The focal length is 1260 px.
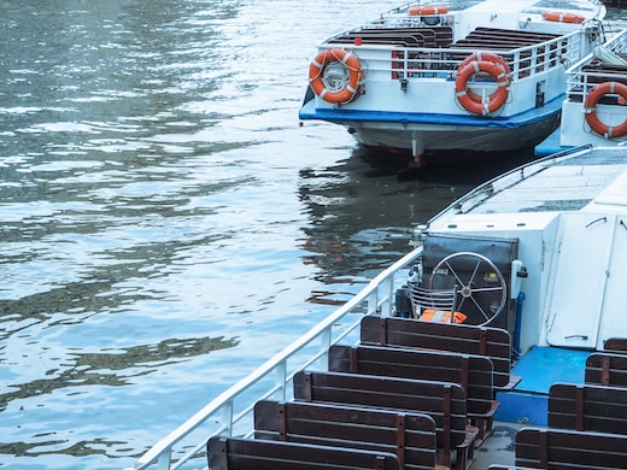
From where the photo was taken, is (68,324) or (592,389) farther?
(68,324)

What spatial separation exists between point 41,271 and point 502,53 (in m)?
9.85

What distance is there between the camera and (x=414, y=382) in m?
10.1

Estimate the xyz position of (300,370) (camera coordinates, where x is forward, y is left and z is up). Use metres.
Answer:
(10.31, 0.10, -1.11)

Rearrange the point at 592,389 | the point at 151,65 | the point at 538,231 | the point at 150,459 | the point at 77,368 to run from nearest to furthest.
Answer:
1. the point at 150,459
2. the point at 592,389
3. the point at 538,231
4. the point at 77,368
5. the point at 151,65

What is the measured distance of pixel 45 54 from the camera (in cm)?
3830

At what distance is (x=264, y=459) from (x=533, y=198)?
20.7ft

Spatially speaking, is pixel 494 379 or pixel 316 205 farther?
pixel 316 205

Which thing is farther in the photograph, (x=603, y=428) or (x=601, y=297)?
(x=601, y=297)

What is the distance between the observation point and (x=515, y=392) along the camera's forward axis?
11784mm

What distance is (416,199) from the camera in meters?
23.9

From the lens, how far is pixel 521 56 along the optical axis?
87.0 feet

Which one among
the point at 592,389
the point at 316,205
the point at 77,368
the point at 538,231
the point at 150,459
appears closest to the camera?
the point at 150,459

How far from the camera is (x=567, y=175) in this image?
50.0 ft

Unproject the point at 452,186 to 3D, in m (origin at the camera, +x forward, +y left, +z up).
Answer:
(24.70, -2.73, 0.96)

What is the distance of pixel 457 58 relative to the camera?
85.8ft

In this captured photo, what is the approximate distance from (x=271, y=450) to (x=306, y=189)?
16097 mm

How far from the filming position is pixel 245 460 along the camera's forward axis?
8.87 m

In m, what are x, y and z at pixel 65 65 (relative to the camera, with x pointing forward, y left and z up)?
(36.70, 7.22, 4.93)

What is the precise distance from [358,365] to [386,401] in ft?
2.78

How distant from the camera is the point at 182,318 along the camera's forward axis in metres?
17.6

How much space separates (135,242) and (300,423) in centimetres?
1196

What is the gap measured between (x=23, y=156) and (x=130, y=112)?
4927mm
